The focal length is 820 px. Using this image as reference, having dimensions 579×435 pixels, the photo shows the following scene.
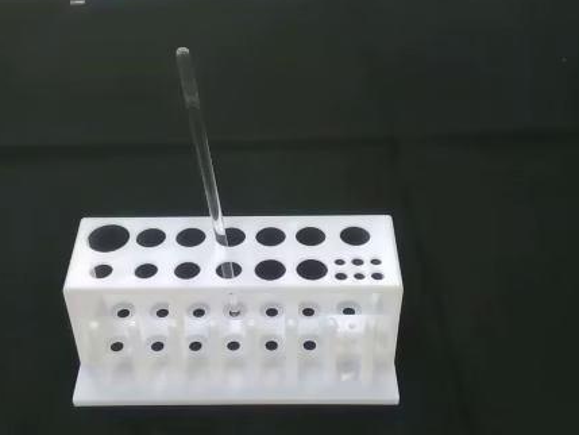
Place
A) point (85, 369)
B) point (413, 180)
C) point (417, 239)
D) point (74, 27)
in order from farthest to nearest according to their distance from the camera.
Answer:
point (74, 27) > point (413, 180) > point (417, 239) > point (85, 369)

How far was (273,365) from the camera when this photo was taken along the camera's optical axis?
0.60 meters

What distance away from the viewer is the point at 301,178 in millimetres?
763

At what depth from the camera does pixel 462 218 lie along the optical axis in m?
0.73

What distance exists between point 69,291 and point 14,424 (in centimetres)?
10.6

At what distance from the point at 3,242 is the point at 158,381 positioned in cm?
20.8

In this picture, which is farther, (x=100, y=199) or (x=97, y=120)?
(x=97, y=120)

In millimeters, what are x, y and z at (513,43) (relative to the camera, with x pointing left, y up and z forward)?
(-251, 195, 933)

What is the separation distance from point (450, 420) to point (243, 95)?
1.375 ft

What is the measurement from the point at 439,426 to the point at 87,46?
1.931 feet

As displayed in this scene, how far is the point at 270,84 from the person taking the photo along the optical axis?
34.44 inches

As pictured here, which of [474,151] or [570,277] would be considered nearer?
[570,277]

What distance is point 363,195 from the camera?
747mm

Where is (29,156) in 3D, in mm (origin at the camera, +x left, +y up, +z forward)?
(250, 59, 784)

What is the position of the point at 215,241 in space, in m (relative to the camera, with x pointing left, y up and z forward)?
(0.053, -0.017, 0.581)

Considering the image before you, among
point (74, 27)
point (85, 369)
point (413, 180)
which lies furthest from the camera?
point (74, 27)

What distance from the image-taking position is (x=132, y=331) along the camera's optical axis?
57.2 centimetres

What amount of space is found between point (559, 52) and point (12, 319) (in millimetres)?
641

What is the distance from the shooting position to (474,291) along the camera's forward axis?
0.67m

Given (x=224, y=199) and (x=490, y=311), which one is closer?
(x=490, y=311)

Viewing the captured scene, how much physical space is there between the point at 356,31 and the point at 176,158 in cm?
29.9

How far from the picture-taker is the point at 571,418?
1.915ft

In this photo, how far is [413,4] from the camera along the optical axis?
99.8cm
